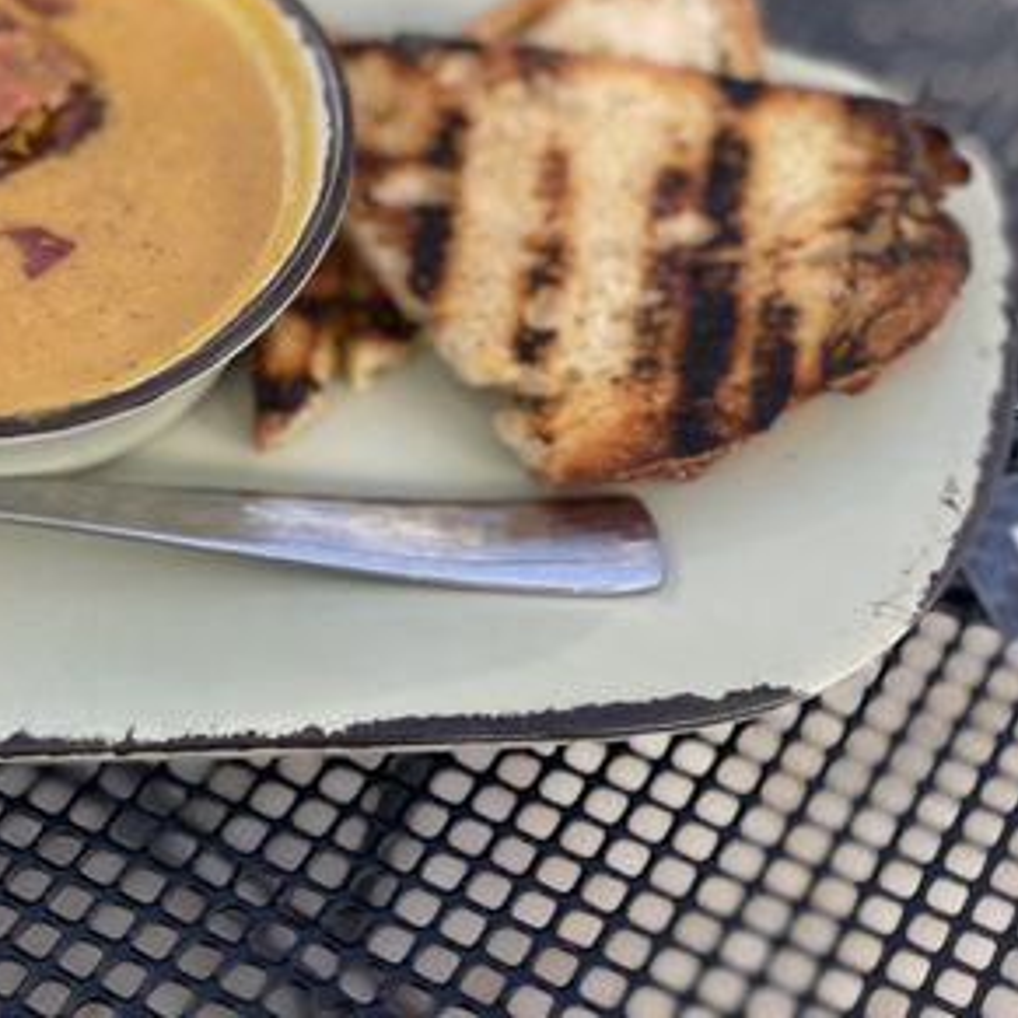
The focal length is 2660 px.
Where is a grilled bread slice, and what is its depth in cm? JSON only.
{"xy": [645, 239], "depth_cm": 42.5}
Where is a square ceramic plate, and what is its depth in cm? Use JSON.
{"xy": [155, 613], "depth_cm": 38.4}
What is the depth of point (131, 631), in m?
0.382
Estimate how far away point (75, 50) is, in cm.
43.4
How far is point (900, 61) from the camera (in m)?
0.549
